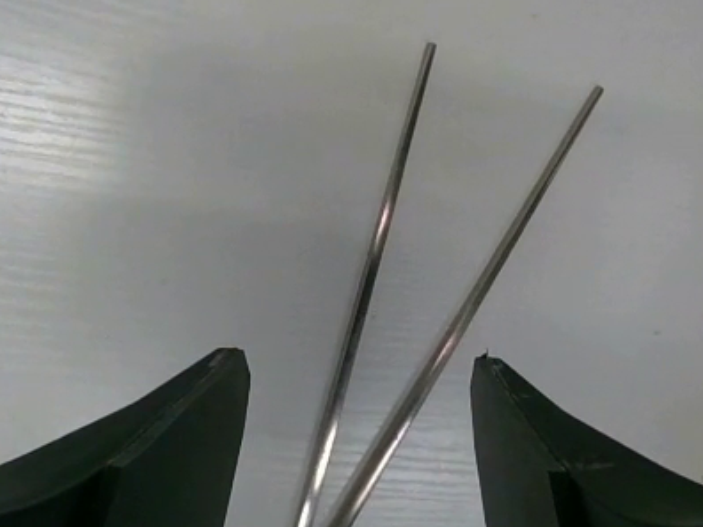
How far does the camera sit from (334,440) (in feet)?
0.897

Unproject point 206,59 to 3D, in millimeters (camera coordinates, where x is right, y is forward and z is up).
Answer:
(-48, 237, 68)

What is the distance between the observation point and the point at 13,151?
8.91 inches

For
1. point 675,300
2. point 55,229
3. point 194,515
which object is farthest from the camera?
point 675,300

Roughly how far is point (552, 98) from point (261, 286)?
0.135m

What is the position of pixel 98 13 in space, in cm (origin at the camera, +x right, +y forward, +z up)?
(-8.0, 22.6, 7.9)

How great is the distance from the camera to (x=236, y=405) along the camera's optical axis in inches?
5.70

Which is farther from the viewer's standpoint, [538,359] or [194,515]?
[538,359]

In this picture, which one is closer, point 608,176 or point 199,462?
point 199,462

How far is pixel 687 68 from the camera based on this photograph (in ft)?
0.942

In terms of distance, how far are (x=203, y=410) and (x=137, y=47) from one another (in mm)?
154

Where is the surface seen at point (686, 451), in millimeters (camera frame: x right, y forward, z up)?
(161, 324, -91)

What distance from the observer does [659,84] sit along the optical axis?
285 millimetres

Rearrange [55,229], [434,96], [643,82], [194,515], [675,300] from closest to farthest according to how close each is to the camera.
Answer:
[194,515]
[55,229]
[434,96]
[643,82]
[675,300]

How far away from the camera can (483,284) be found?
277 mm

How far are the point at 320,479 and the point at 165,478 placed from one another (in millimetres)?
183

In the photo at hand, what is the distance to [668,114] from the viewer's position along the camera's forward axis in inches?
11.36

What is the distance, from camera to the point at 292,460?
0.887 feet

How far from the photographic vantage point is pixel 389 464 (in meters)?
0.282

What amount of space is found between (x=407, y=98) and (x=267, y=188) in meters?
0.061

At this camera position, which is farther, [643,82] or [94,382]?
[643,82]

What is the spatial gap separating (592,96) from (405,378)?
135 mm

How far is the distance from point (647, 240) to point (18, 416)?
256 mm
